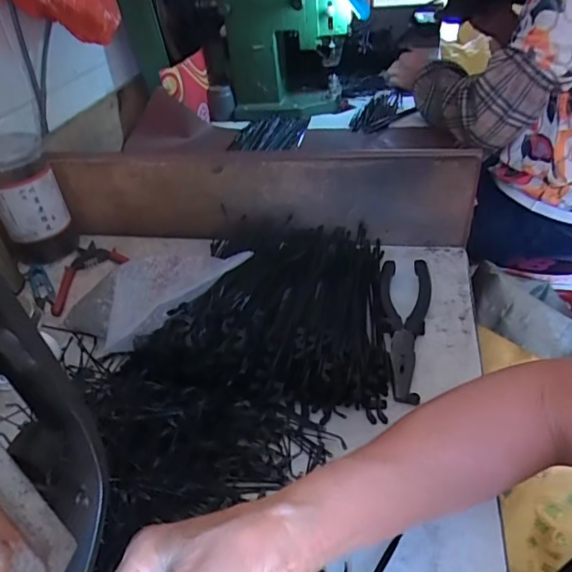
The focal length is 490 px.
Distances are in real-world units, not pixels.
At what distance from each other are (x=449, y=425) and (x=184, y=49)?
2.896 feet

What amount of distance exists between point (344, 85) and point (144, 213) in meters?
0.592

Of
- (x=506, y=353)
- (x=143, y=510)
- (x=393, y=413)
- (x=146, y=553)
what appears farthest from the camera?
(x=506, y=353)

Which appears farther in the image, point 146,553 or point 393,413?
point 393,413

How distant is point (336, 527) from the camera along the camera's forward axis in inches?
10.09

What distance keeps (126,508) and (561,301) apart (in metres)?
0.907

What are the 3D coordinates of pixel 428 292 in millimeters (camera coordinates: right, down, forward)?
(150, 7, 513)

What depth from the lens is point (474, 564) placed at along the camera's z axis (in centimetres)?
30.5

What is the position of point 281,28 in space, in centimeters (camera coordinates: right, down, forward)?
(-0.8, -47.3, 89.7)

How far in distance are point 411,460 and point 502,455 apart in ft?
0.193

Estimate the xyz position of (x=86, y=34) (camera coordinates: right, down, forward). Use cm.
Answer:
(-27.6, -34.8, 67.7)

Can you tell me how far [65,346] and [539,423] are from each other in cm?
43.9

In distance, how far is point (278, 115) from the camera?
3.109 ft

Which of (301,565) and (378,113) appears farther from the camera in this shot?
(378,113)

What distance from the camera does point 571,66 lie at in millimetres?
653

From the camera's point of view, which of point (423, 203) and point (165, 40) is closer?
point (423, 203)

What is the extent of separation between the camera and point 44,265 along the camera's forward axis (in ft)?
2.043

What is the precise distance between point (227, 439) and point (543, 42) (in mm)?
656

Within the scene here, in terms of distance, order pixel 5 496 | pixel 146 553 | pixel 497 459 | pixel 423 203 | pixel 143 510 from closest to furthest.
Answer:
pixel 5 496, pixel 146 553, pixel 497 459, pixel 143 510, pixel 423 203

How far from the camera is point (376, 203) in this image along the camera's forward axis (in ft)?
1.860

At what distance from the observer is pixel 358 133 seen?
0.898 meters

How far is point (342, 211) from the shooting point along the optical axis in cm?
58.4

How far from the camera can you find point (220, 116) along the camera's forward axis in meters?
0.995
